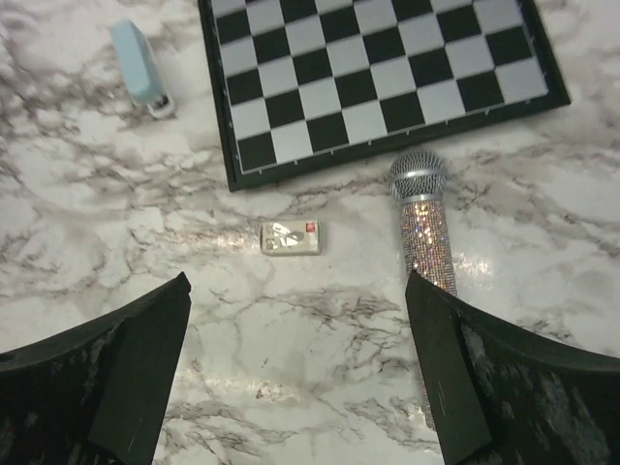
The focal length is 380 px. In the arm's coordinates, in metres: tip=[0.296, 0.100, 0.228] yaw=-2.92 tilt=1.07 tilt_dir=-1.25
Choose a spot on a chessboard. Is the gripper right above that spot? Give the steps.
Chessboard: at (325, 82)
Where the gripper would land: (348, 297)
Gap right in the picture ≈ -0.012 m
Gap up in the picture ≈ 0.205 m
Picture right, in the arm's axes = (cos(yaw), sin(yaw)) = (cos(-2.92), sin(-2.92)) = (-0.976, -0.220)
Picture up, in the arm's axes = (-sin(yaw), cos(yaw)) = (0.220, -0.976)
Move = gap right · picture right + gap up · picture up = -0.012 · (-0.976, -0.220) + 0.205 · (0.220, -0.976) = (0.057, -0.197) m
Target = tip + move = (0.296, 0.100) + (0.057, -0.197) = (0.353, -0.097) m
Distance to move = √(0.057² + (-0.197)²) = 0.205 m
Lined up (within 0.02 m)? 0.205 ≥ 0.02, so no
